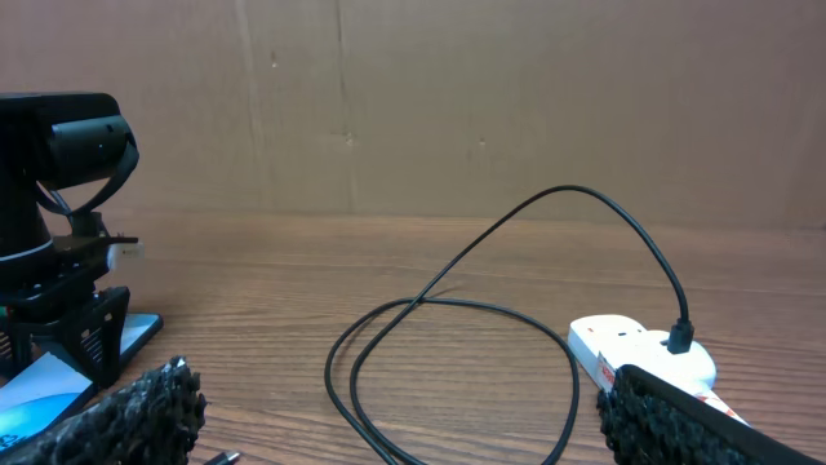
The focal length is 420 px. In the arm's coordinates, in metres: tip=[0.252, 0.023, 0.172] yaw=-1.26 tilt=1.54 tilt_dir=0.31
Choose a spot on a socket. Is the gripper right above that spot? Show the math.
Socket: at (631, 348)
Going straight down, the gripper lands: below the picture
Gap right in the picture ≈ 0.160 m
Gap up in the picture ≈ 0.167 m
Picture right, in the arm's axes = (cos(yaw), sin(yaw)) = (cos(-1.26), sin(-1.26)) = (0.306, -0.952)
Picture up, in the arm's axes = (-sin(yaw), cos(yaw)) = (0.952, 0.306)
Move = gap right × picture right + gap up × picture up = 0.160 × (0.306, -0.952) + 0.167 × (0.952, 0.306) = (0.208, -0.101) m
New position = tip + move = (0.252, 0.023) + (0.208, -0.101) = (0.460, -0.078) m
Length of the move = √(0.208² + (-0.101)²) = 0.231 m
Lined up (within 0.02 m)? 0.231 ≥ 0.02, so no
